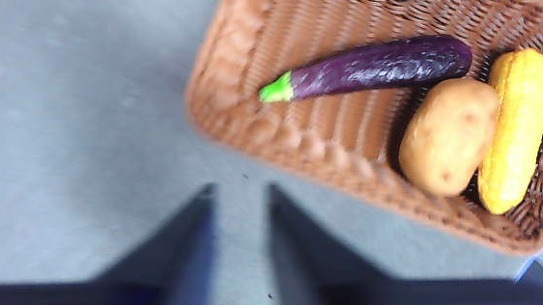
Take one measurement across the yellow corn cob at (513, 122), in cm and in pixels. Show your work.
True span ≈ 13.8 cm
Endpoints: (504, 213), (522, 49)
Apparent span = √((522 − 504)² + (213 − 49)²) = 165 px
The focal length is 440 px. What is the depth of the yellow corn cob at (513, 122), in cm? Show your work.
Depth = focal length × true span ÷ apparent span = 440 × 13.8 ÷ 165 = 36.8 cm
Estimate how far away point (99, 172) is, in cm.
50.0
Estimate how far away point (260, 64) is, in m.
0.440
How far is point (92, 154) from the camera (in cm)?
50.9
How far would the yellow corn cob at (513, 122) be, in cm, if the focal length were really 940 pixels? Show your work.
Depth = focal length × true span ÷ apparent span = 940 × 13.8 ÷ 165 = 78.6 cm
